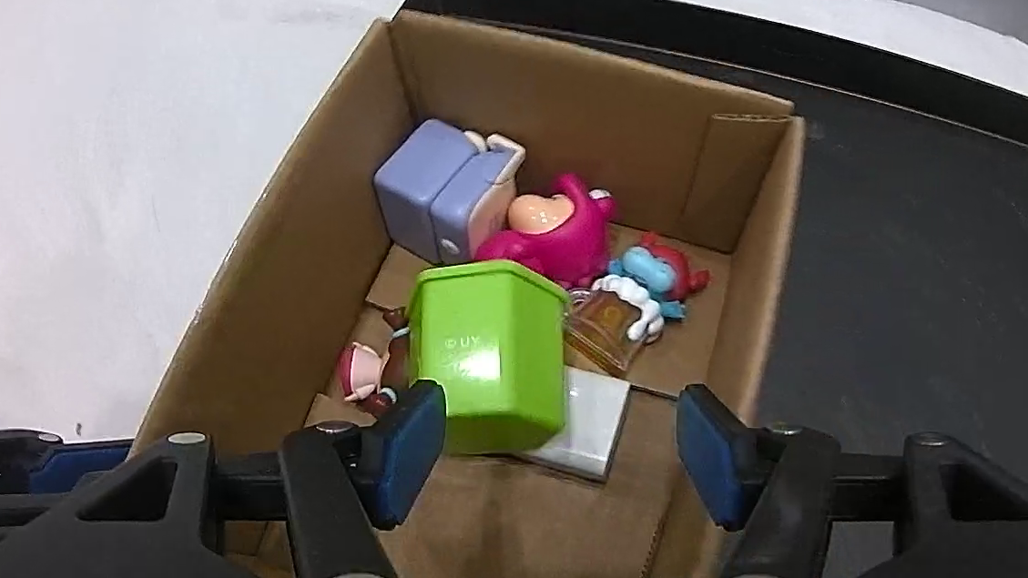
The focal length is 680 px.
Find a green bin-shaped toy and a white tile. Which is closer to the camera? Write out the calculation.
Green bin-shaped toy: pixel (495, 362), depth ~ 20.5 cm
White tile: pixel (586, 421), depth ~ 23.6 cm
Comparison: 20.5 < 23.6
Closer: green bin-shaped toy
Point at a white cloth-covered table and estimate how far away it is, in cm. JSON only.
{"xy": [39, 144], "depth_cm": 33.2}
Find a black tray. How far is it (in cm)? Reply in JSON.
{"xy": [951, 253], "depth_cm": 30.1}
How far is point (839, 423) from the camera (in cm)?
26.6
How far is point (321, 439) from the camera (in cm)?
9.5
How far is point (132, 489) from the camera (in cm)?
7.3
